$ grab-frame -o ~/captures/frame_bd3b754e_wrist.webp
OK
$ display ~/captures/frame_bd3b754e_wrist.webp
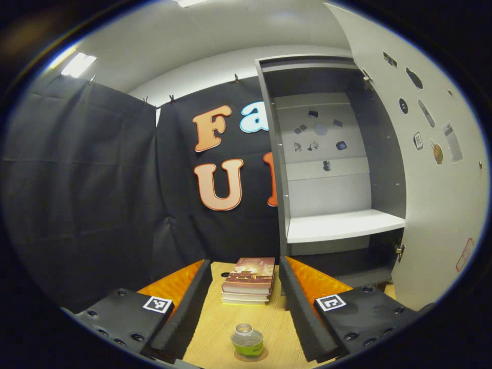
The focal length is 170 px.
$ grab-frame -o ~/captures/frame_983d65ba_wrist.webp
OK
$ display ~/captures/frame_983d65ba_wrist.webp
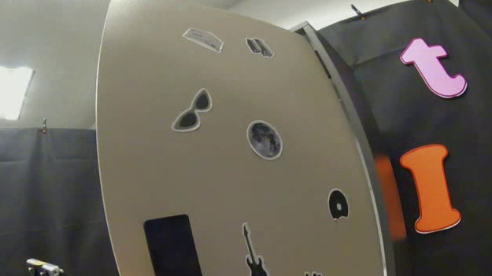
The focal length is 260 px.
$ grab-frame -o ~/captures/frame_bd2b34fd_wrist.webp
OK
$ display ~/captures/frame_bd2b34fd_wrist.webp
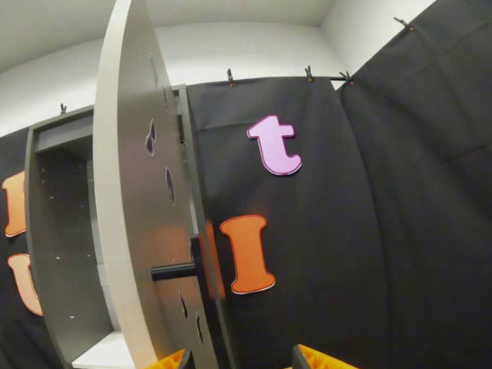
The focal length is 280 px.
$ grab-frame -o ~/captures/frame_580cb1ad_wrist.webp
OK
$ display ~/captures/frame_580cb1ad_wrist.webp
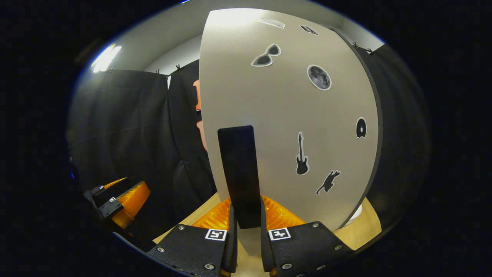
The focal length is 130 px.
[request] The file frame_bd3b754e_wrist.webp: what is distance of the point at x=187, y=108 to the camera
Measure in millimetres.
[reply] About 1031mm.
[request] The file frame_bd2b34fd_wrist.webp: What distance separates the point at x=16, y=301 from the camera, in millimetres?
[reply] About 595mm.
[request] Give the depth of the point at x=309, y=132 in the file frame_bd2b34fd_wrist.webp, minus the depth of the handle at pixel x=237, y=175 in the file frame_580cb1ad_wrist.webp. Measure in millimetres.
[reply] 749mm.
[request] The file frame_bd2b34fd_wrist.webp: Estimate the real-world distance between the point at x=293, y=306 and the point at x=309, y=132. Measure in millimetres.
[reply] About 612mm.
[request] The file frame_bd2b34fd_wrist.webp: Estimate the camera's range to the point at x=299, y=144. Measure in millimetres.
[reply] About 843mm.
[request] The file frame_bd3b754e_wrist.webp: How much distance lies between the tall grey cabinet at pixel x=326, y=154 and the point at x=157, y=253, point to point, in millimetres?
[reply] About 1099mm.
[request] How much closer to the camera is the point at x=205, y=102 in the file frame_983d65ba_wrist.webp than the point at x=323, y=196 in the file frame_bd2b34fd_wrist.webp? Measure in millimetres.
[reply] 608mm.
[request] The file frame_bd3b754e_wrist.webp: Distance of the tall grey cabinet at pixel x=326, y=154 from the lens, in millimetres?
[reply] About 598mm.
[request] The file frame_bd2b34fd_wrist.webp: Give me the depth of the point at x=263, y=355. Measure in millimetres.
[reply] About 628mm.
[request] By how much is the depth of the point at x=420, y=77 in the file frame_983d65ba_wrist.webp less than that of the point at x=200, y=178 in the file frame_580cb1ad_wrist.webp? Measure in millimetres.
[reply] 299mm.
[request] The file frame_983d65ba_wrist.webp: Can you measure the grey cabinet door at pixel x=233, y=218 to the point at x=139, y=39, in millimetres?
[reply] About 181mm.
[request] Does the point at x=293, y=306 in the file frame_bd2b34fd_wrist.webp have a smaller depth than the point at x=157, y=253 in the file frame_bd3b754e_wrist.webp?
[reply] Yes.
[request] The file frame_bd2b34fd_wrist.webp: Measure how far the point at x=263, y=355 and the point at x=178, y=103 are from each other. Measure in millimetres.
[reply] About 748mm.
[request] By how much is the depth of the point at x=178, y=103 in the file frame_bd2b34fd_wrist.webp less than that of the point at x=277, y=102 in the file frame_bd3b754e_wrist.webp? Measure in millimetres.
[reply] 214mm.
